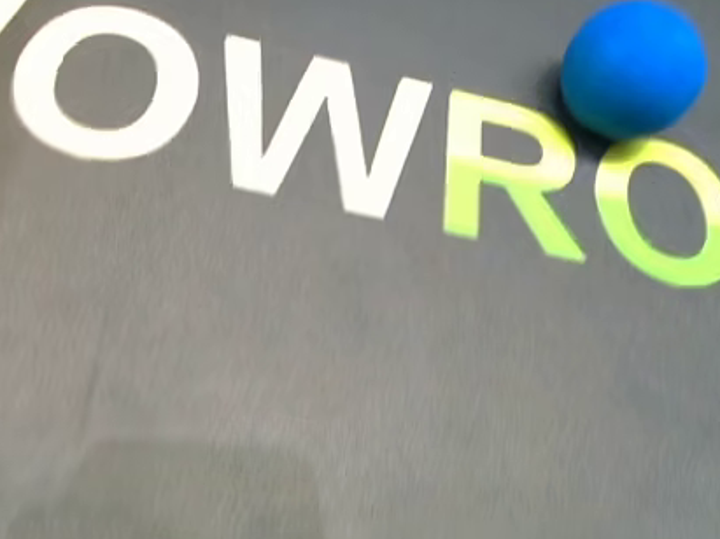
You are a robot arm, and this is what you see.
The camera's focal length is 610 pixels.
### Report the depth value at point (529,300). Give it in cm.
14.7 centimeters

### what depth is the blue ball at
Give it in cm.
15.4 centimeters

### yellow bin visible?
Nope

